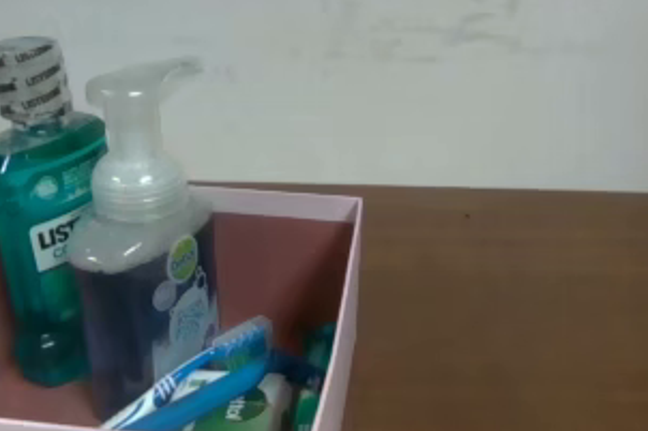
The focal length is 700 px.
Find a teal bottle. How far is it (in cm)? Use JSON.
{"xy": [35, 161], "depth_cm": 32.6}
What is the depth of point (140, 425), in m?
0.310
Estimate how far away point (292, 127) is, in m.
0.617
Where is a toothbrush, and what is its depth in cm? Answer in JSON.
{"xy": [239, 348], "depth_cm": 35.8}
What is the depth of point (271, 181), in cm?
64.3
